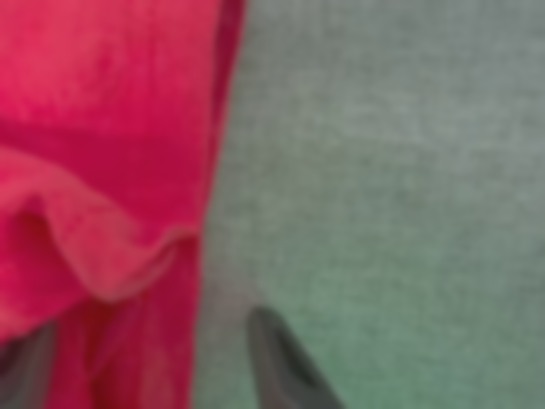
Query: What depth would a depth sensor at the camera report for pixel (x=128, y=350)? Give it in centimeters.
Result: 10.8
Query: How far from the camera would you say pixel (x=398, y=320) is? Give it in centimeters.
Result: 10.9
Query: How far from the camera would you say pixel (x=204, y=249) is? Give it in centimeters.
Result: 11.0
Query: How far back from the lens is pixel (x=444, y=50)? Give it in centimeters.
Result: 11.3
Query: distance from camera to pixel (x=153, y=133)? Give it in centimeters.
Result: 10.5
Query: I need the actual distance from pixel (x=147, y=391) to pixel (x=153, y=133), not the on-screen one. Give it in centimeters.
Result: 6.0
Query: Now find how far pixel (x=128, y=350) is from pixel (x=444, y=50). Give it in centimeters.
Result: 9.2
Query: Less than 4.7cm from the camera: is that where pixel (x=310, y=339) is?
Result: No
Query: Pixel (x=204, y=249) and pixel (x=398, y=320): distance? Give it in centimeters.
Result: 4.3
